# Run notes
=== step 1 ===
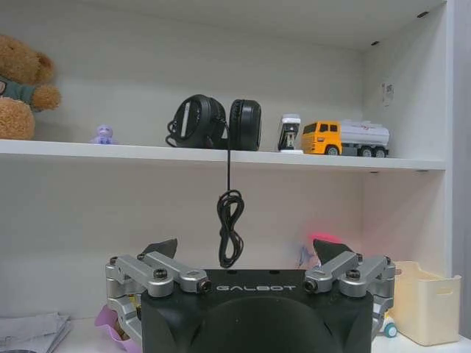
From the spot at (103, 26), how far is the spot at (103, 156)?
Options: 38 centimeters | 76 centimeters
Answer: 38 centimeters
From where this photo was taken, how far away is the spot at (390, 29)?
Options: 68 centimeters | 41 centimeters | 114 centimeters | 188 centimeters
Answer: 68 centimeters
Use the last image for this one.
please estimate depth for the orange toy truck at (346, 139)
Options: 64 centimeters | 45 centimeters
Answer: 64 centimeters
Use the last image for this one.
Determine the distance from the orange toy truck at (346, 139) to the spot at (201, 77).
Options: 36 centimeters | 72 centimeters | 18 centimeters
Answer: 36 centimeters
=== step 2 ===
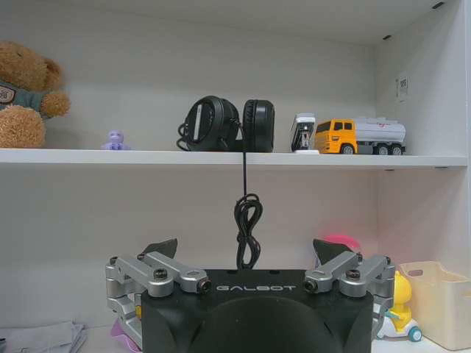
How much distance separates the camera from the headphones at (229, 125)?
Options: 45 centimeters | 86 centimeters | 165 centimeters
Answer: 45 centimeters
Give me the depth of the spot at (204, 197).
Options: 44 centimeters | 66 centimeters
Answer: 66 centimeters
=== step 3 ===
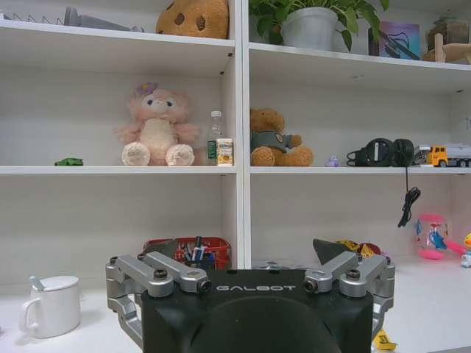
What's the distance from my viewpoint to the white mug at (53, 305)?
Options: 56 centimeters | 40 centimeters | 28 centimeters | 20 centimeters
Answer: 56 centimeters
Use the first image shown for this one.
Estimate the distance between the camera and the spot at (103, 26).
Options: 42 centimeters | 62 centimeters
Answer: 62 centimeters
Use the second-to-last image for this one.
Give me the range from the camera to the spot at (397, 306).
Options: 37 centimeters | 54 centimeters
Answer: 54 centimeters
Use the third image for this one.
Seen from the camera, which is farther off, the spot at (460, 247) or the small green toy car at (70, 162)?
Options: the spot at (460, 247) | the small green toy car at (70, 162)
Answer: the spot at (460, 247)
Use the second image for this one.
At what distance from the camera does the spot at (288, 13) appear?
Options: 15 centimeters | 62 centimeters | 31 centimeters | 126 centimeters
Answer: 62 centimeters
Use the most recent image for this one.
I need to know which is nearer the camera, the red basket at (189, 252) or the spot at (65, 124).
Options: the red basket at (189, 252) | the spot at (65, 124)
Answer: the red basket at (189, 252)
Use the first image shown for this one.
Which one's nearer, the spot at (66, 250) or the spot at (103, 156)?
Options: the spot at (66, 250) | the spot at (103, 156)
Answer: the spot at (103, 156)
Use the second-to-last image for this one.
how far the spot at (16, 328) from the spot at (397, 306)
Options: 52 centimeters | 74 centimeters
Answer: 74 centimeters
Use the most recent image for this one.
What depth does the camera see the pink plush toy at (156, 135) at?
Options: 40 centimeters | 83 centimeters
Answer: 83 centimeters
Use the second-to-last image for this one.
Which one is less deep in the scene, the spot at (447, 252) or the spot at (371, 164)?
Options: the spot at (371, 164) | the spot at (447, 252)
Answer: the spot at (371, 164)
